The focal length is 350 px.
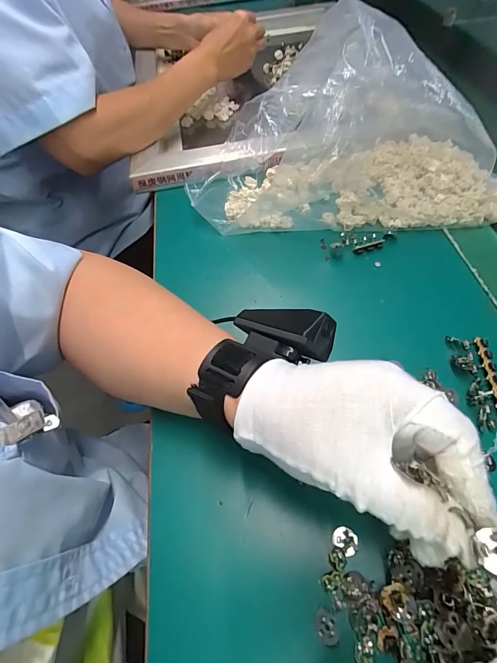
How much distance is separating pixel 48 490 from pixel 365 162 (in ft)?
1.429

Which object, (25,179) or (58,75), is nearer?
(58,75)

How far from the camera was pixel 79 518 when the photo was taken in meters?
0.237

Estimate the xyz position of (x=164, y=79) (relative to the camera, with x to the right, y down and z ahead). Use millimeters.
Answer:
(-102, -312, 428)

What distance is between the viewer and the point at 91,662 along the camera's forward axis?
0.235 meters

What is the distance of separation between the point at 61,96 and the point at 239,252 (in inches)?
9.66

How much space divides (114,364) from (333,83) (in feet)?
0.894

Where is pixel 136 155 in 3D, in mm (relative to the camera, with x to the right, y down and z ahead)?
(-139, -223, 443)

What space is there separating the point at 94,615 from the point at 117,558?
0.034 metres

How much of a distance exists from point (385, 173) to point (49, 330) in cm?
38.5

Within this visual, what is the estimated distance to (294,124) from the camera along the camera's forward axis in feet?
1.270

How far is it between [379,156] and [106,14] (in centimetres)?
44.2

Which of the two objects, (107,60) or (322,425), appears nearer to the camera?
(322,425)

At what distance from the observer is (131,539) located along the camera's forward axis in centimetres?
27.7

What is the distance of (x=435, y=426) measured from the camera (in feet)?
0.494

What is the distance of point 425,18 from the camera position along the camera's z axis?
761 millimetres

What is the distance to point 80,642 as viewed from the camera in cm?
23.8

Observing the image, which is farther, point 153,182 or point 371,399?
point 153,182

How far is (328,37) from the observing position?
0.332 m

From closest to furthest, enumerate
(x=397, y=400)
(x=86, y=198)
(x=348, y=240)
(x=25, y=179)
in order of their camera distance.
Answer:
(x=397, y=400) < (x=348, y=240) < (x=25, y=179) < (x=86, y=198)

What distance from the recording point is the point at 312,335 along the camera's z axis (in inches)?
8.59

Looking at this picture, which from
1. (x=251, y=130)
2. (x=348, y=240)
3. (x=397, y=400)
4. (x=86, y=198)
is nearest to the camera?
(x=397, y=400)

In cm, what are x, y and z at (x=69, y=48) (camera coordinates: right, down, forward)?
(-18.8, -29.9, 36.9)
